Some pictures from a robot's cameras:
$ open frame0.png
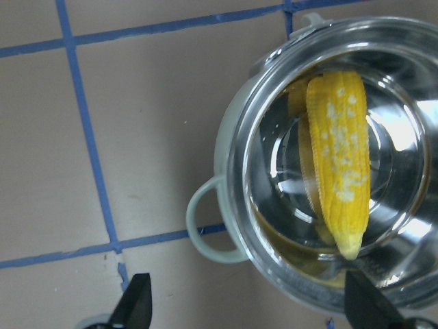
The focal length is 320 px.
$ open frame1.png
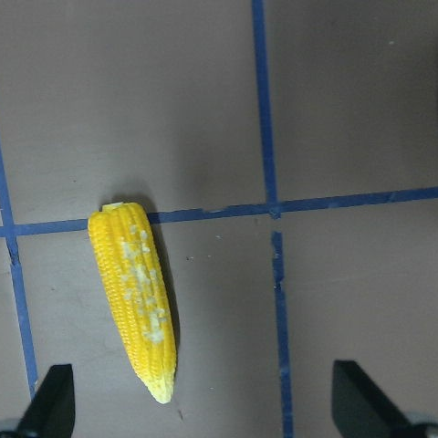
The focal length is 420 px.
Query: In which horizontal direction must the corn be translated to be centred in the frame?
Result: right
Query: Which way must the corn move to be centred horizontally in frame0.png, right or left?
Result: left
